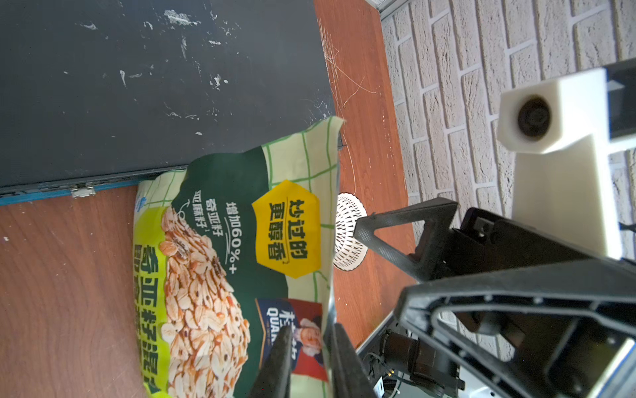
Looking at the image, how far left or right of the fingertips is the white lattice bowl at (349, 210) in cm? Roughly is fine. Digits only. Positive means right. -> 6
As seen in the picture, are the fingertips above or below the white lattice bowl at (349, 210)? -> below
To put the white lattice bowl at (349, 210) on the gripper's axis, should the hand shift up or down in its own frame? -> down
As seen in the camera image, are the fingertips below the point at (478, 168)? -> yes
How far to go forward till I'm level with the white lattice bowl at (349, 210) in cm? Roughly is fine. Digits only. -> 28
